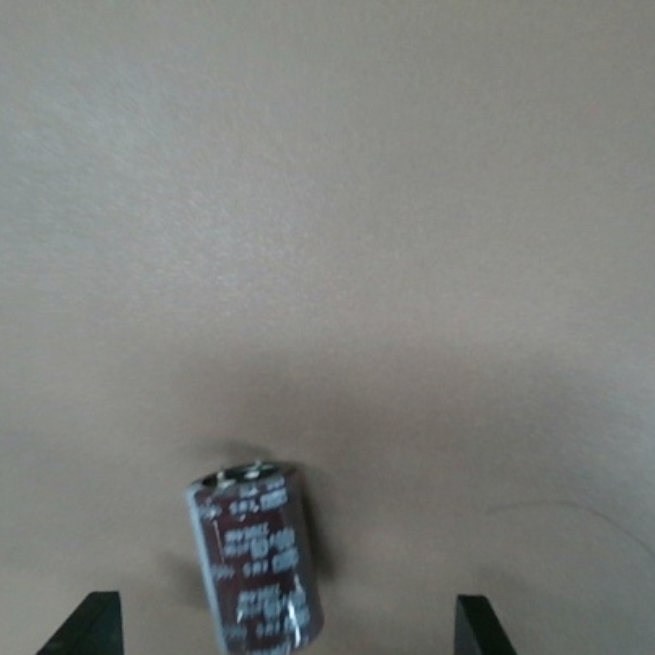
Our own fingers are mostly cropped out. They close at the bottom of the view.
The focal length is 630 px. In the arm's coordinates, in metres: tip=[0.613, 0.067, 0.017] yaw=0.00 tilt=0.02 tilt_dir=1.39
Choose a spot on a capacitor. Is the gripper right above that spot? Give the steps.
Capacitor: at (247, 507)
Spot straight below the gripper: (287, 635)
Offset right in the picture ≈ -0.009 m
Offset up in the picture ≈ 0.034 m
Picture right, in the arm's axes = (cos(yaw), sin(yaw)) = (cos(0.00), sin(0.00)) = (1.000, 0.000)
Picture up, in the arm's axes = (-sin(yaw), cos(yaw)) = (0.000, 1.000)
Move = offset right × picture right + offset up × picture up = -0.009 × (1.000, 0.000) + 0.034 × (0.000, 1.000) = (-0.009, 0.034) m
Goal = tip + move = (0.613, 0.067) + (-0.009, 0.034) = (0.604, 0.101) m
Distance to move = √((-0.009)² + 0.034²) = 0.035 m
Lined up (within 0.02 m)? 0.035 ≥ 0.02, so no
